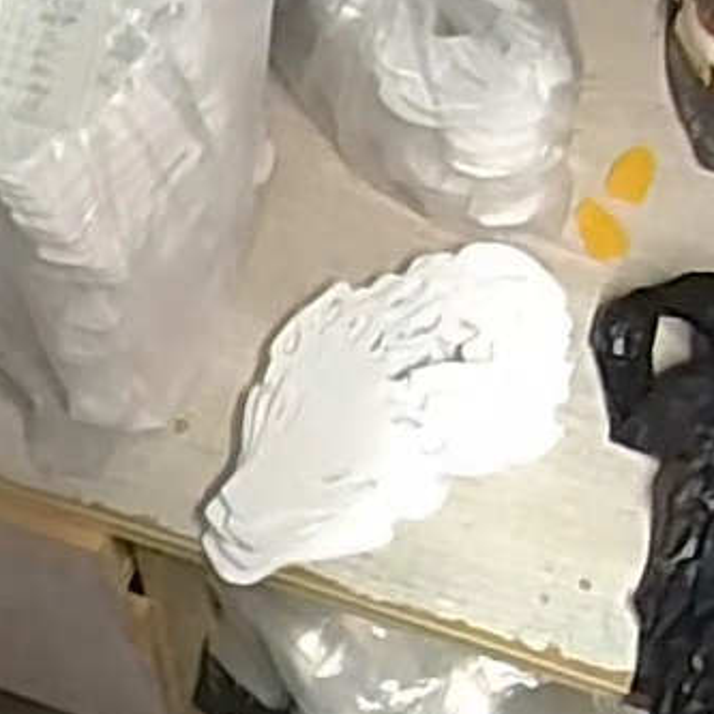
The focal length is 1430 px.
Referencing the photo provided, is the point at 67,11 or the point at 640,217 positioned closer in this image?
the point at 67,11

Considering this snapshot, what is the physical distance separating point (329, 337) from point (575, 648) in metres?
0.227

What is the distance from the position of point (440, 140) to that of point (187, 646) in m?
0.593

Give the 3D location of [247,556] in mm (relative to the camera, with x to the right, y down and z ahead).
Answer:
(-60, 110, 789)

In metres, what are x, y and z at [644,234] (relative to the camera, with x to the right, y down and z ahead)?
(0.189, -0.080, 0.944)

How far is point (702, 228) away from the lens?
3.108 feet

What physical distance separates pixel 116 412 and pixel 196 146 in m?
0.169

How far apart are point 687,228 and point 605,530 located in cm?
22.7

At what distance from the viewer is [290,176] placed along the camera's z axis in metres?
0.938

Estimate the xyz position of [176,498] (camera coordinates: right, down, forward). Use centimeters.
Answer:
(-10.5, 8.2, 83.1)

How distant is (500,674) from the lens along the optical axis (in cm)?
112.9

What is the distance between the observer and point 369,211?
965mm

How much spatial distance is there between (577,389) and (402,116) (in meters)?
0.198

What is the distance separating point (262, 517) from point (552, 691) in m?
0.454

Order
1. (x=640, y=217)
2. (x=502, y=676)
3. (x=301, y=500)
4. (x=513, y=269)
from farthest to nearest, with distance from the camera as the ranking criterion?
(x=502, y=676) > (x=640, y=217) > (x=513, y=269) > (x=301, y=500)

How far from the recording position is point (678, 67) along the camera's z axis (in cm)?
100.5

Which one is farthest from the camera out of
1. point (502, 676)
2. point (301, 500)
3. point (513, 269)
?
point (502, 676)

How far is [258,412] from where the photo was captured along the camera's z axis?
813mm

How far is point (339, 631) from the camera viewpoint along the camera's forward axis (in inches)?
44.59

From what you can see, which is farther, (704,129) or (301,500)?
(704,129)

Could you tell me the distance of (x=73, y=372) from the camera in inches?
29.81

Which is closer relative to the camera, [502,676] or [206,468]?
[206,468]

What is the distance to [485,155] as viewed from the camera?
0.857 metres
